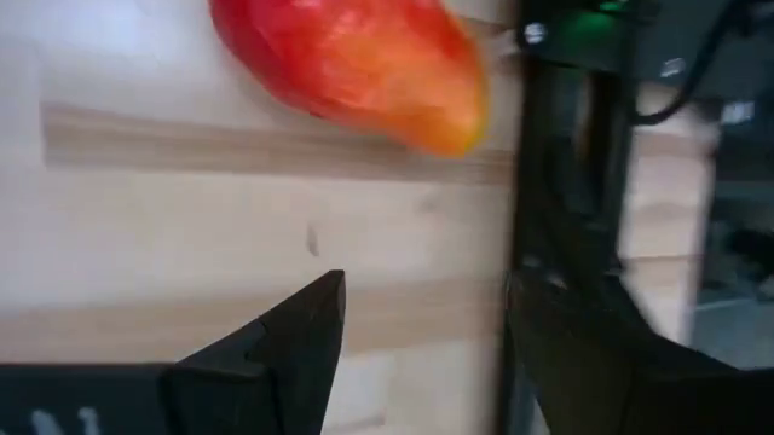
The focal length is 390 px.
**Question:** The pepper at (362, 61): how far above or below the gripper axis, as the wrist camera sees it?
**Answer:** Up by 2.3 inches

**Question:** Tell me the along-axis distance from the gripper's tips to the pepper at (362, 61).
**Answer:** Approximately 2.4 inches

**Question:** To grab the pepper at (362, 61), do I steer left or right?
**Answer:** Left

